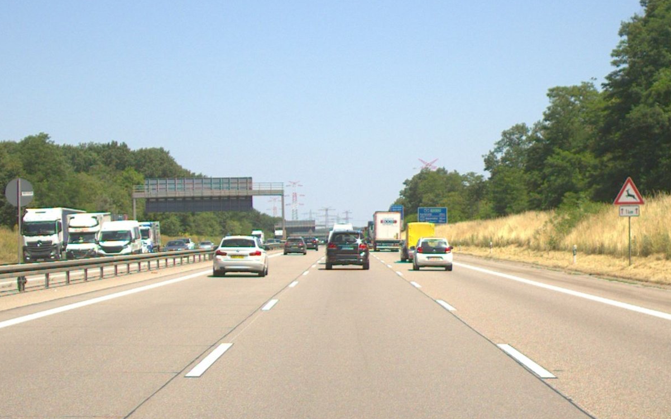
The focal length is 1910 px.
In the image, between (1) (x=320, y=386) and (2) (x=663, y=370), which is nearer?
(1) (x=320, y=386)

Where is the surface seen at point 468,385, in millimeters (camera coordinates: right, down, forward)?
(1308, 1727, 18808)

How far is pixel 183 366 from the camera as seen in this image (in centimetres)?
2128

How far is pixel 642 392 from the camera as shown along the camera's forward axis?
1807 cm

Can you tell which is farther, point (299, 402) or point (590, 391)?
point (590, 391)

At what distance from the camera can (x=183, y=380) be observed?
19.2m

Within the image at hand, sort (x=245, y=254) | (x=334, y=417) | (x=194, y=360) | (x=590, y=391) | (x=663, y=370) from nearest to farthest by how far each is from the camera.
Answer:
(x=334, y=417) < (x=590, y=391) < (x=663, y=370) < (x=194, y=360) < (x=245, y=254)

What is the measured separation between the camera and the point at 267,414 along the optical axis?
15777 millimetres

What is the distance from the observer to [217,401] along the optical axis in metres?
17.0

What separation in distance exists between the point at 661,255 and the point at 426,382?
55.0 meters

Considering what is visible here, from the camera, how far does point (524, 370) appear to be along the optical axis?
21.0 meters

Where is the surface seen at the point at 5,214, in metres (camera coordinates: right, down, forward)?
(-7.42, 0.11, 43.12)

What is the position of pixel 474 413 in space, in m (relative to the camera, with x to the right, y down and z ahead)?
(1.15, 1.68, 15.88)

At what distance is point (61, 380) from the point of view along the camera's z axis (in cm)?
1916

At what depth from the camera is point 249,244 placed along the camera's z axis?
2608 inches

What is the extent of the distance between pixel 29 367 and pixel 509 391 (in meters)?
5.76

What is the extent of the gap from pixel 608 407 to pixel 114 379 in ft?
17.5

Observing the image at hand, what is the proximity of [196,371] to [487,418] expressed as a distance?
5.49 metres

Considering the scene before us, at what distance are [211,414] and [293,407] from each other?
0.98 metres

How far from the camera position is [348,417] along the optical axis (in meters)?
15.6

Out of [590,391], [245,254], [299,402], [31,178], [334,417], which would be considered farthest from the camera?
[245,254]

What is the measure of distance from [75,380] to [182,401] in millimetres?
2518

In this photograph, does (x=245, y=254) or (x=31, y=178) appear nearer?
(x=31, y=178)
